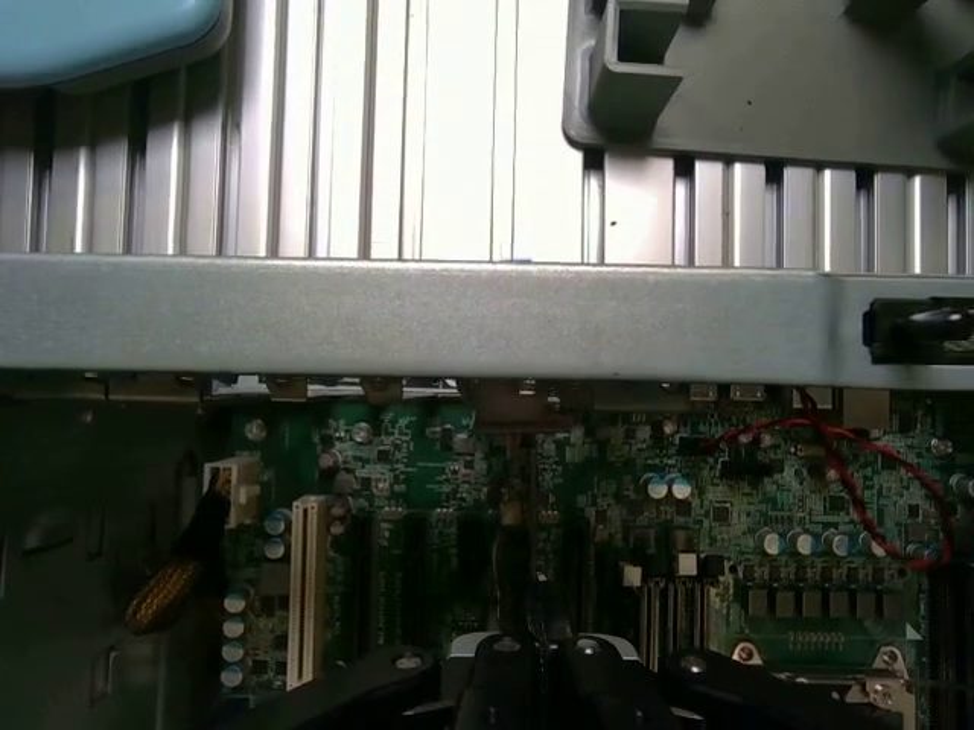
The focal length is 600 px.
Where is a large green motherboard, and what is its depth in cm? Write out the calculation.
Location: (732, 548)
Edge pixels: (227, 552), (863, 530)
Apparent span = sqrt((863 - 227)^2 + (552 - 530)^2) = 636 px
Actual span ≈ 24.9 cm
Depth = focal length * actual span / apparent span = 600 * 24.9 / 636 = 23.5 cm
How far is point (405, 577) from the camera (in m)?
0.232
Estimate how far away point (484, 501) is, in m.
0.234
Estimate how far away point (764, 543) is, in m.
0.230
